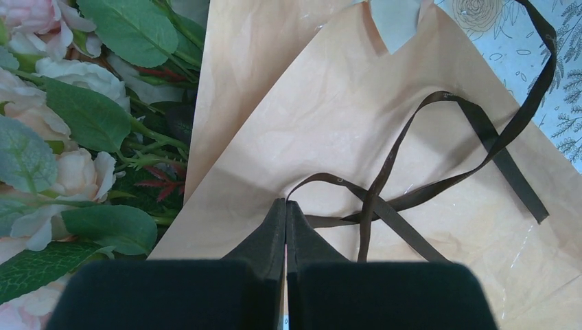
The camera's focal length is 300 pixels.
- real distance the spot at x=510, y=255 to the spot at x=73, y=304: 26.8 centimetres
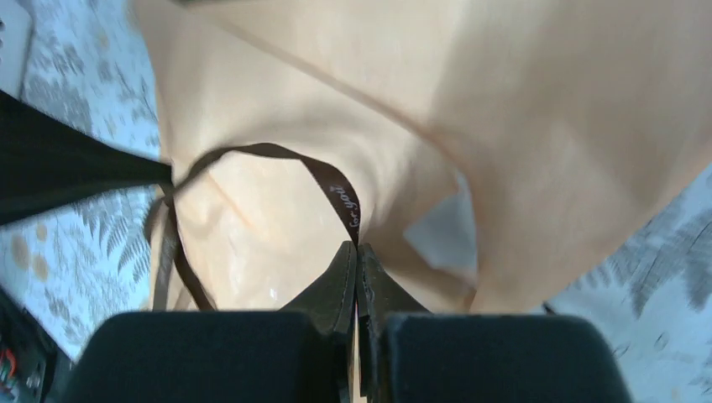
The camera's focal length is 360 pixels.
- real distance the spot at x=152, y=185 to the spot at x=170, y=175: 1.2 centimetres
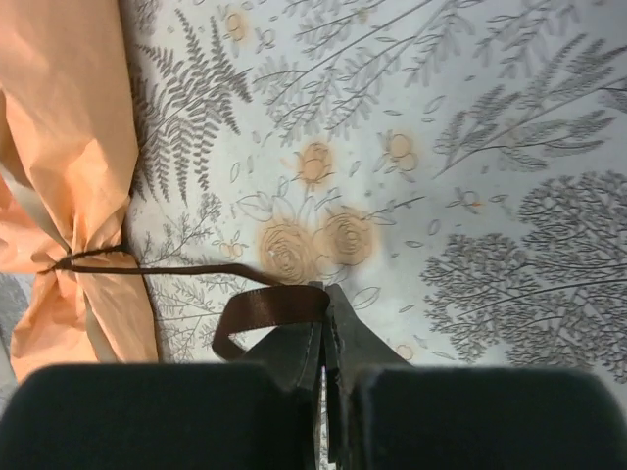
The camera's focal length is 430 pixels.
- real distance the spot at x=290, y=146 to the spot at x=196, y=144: 7.0 centimetres
